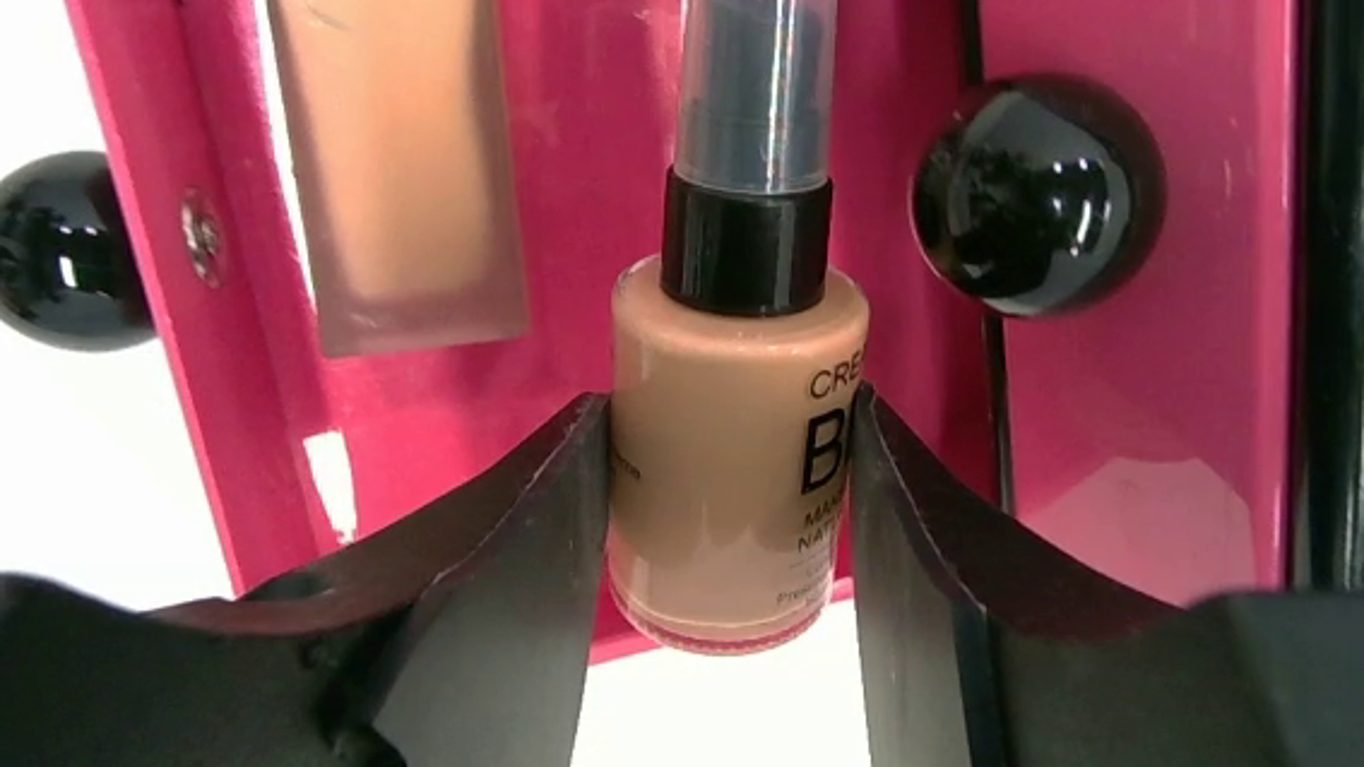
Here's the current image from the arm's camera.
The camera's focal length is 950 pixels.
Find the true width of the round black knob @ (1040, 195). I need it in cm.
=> 2.7 centimetres
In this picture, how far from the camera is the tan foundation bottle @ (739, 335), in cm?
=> 12.0 centimetres
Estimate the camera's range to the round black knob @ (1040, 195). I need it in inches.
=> 4.3 inches
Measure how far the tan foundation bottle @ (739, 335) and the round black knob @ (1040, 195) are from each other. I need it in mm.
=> 40 millimetres
